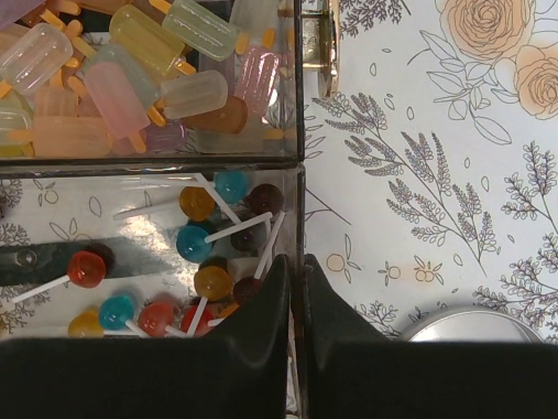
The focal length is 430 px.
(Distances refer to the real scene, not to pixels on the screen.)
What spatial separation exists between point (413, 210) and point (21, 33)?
0.171 m

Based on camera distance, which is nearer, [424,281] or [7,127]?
[7,127]

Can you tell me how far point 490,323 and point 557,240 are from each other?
5.0 cm

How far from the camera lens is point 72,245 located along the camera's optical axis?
0.186 meters

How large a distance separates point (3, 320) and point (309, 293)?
0.505ft

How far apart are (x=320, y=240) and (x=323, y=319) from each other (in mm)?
103

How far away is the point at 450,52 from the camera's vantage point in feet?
0.599

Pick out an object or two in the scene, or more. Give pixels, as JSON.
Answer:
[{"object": "brass latch", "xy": [328, 33]}]

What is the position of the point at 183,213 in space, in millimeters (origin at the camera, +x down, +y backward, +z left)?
(2, -186, 40)

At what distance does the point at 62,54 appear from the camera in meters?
0.164

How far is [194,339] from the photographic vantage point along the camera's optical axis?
3.5 centimetres

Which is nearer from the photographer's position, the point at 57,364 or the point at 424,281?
the point at 57,364

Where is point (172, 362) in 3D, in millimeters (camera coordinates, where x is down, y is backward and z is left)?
(12, -34, 8)

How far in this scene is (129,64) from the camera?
0.167m

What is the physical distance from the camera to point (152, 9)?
16.8 cm

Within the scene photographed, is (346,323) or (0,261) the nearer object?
(346,323)

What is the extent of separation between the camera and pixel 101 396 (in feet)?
0.106

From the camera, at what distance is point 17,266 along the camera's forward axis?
0.186 meters
